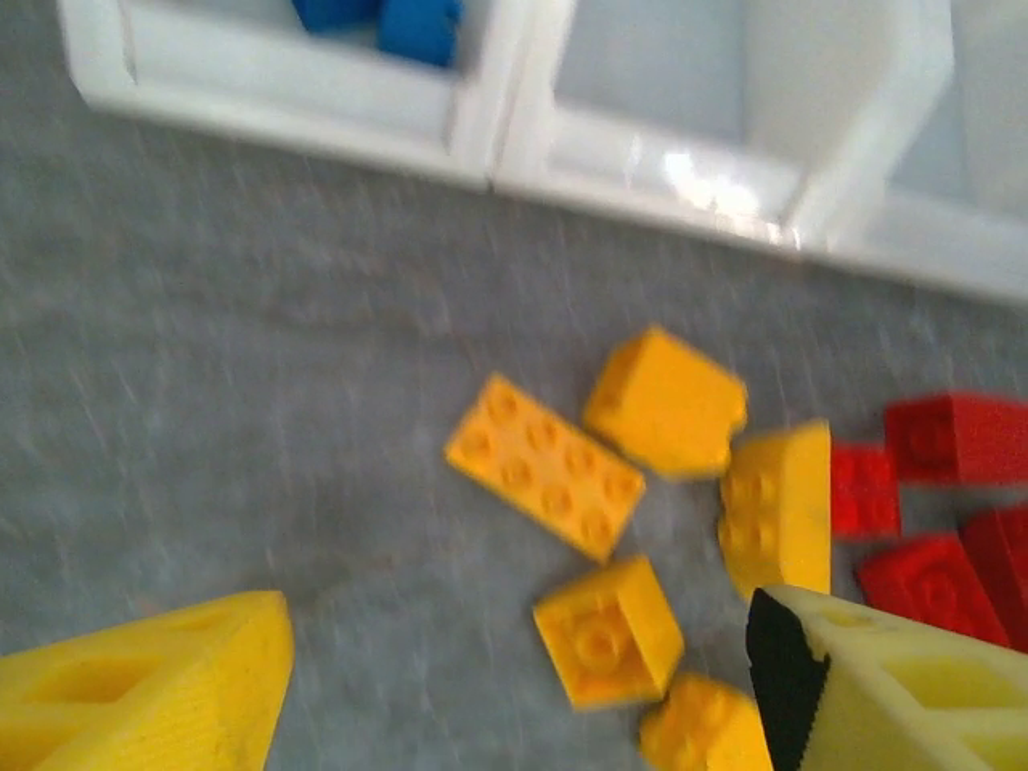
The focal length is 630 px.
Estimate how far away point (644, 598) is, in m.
0.196
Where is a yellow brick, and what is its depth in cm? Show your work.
Position in the image: (511, 445)
Endpoints: (467, 414), (626, 520)
Size in pixels = sqrt((626 - 467)^2 + (520 - 414)^2) = 191 px
Actual size: about 6.5 cm
Depth = focal length * actual size / size in pixels = 630 * 6.5 / 191 = 21.4 cm
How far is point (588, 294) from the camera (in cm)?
23.6
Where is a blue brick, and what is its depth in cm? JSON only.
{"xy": [415, 28], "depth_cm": 20.3}
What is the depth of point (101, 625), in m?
0.177
